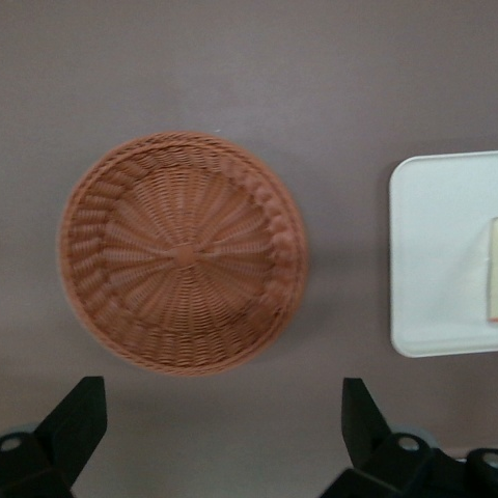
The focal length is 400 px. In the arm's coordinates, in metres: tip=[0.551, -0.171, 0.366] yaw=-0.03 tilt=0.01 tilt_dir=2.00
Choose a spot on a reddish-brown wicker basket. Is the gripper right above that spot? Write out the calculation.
Reddish-brown wicker basket: at (184, 244)
Where the gripper would land: (247, 253)
Error right in the picture ≈ -0.079 m
Error up in the picture ≈ 0.013 m
Picture right, in the arm's axes = (cos(yaw), sin(yaw)) = (cos(-0.03), sin(-0.03)) = (1.000, -0.030)
Picture up, in the arm's axes = (-sin(yaw), cos(yaw)) = (0.030, 1.000)
Move = error right × picture right + error up × picture up = -0.079 × (1.000, -0.030) + 0.013 × (0.030, 1.000) = (-0.079, 0.015) m
Goal = tip + move = (0.551, -0.171) + (-0.079, 0.015) = (0.472, -0.156) m
Length of the move = √((-0.079)² + 0.015²) = 0.080 m
Lined up (within 0.02 m)? 0.080 ≥ 0.02, so no
